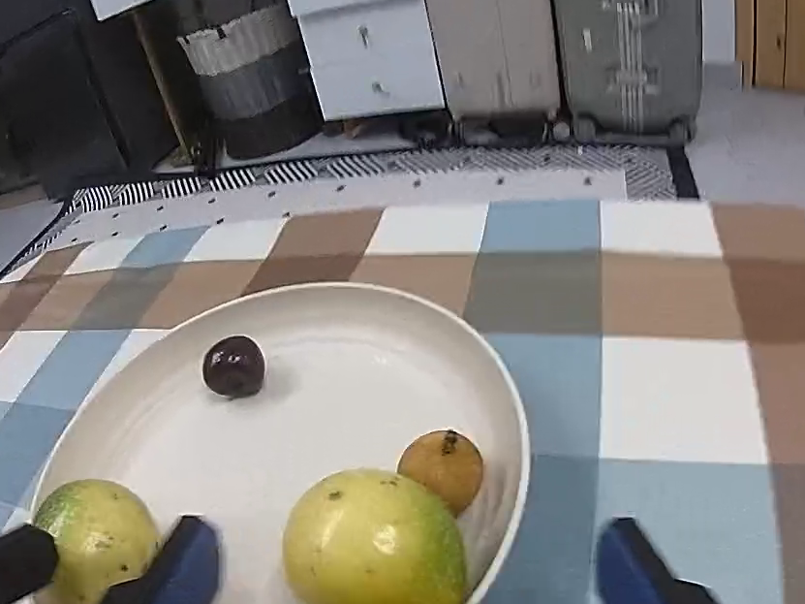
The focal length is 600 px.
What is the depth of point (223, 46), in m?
1.381
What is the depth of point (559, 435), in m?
0.216
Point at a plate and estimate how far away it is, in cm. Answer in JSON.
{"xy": [507, 402], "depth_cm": 20.0}
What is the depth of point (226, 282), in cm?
33.9
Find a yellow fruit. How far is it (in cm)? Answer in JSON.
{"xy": [373, 555], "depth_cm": 14.5}
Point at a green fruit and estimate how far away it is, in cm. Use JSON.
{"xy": [96, 547], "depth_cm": 16.0}
